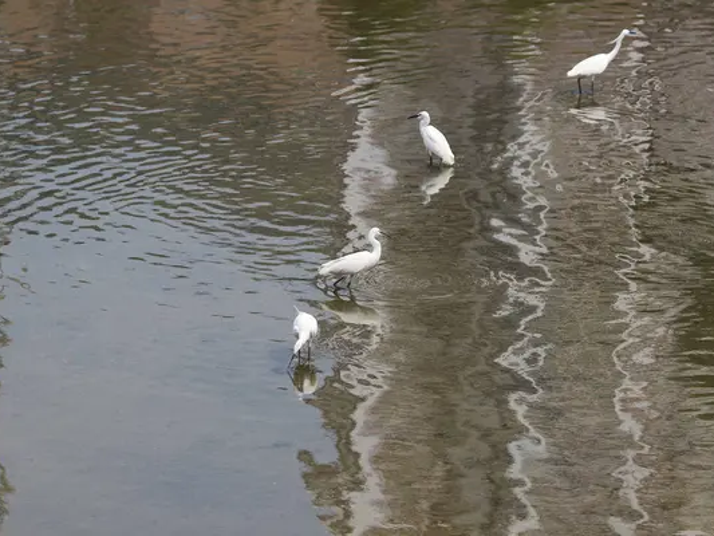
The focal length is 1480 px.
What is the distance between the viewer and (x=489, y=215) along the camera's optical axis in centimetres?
1817

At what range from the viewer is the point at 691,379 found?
1342 cm

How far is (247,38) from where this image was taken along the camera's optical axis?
29.2 metres

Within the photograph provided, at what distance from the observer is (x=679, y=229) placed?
17.2 metres

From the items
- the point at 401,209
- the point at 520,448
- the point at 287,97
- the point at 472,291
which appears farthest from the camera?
the point at 287,97

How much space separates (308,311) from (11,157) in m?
7.68

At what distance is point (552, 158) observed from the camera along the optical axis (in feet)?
66.8

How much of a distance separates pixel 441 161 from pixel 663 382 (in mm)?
7420

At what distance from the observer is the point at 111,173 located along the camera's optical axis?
66.2ft

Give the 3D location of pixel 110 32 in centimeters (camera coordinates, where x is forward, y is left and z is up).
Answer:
(3039, 508, 484)

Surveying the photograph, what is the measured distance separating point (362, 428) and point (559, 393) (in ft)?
6.19

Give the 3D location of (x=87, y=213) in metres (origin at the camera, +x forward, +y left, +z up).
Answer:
(18.65, 3.41, 0.69)

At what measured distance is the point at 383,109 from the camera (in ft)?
76.5

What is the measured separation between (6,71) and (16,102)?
2.69m

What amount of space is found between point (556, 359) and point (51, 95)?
1341cm

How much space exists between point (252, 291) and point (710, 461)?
5728 millimetres

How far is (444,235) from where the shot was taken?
17.4 meters

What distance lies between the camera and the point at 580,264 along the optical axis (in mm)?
16308

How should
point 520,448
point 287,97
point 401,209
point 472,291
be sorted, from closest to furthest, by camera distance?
1. point 520,448
2. point 472,291
3. point 401,209
4. point 287,97

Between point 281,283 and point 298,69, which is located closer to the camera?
point 281,283

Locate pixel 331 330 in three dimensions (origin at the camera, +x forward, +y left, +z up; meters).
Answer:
(14.83, 0.26, -0.63)

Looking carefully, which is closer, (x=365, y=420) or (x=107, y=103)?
(x=365, y=420)

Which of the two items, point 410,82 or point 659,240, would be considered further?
point 410,82
